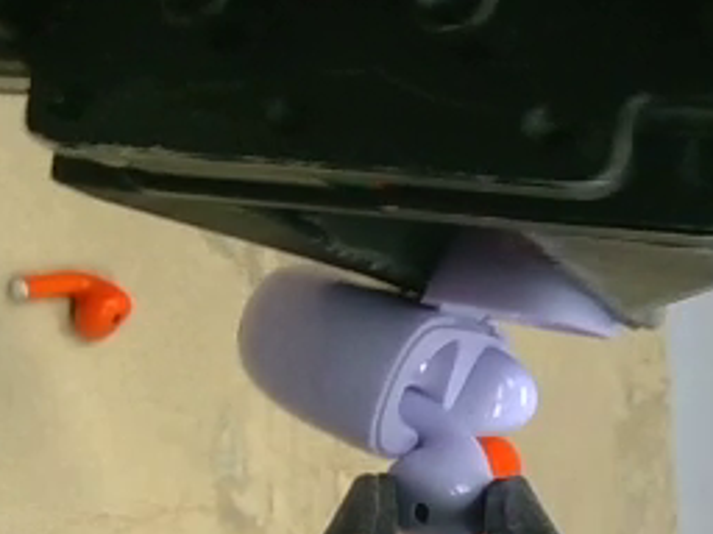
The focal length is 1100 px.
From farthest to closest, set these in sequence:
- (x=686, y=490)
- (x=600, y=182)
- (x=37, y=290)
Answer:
1. (x=686, y=490)
2. (x=37, y=290)
3. (x=600, y=182)

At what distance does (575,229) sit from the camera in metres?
0.087

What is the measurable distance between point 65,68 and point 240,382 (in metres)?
0.266

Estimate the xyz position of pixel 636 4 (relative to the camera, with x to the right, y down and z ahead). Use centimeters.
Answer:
(1.9, -1.8, 7.4)

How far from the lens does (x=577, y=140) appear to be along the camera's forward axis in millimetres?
75

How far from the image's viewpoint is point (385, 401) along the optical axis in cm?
13.9

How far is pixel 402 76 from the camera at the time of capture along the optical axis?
3.19 inches

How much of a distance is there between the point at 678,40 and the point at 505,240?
0.199 ft

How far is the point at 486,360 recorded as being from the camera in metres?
0.157

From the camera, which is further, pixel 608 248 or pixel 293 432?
pixel 293 432

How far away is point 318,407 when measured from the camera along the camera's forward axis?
144 millimetres

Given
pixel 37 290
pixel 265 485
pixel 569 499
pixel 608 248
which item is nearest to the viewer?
pixel 608 248

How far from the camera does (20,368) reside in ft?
0.943

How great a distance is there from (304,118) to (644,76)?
0.025m

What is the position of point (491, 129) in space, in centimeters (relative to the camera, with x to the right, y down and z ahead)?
(1.0, -1.0, 7.8)

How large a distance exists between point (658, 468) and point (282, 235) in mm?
585

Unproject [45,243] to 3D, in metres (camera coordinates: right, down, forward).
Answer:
(-0.079, -0.005, 0.292)

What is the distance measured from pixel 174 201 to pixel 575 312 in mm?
56

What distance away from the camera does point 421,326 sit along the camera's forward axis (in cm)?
14.0

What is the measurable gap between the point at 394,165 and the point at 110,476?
25.3 cm

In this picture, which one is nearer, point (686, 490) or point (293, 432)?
point (293, 432)

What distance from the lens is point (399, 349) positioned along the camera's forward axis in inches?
5.46

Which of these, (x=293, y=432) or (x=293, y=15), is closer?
(x=293, y=15)
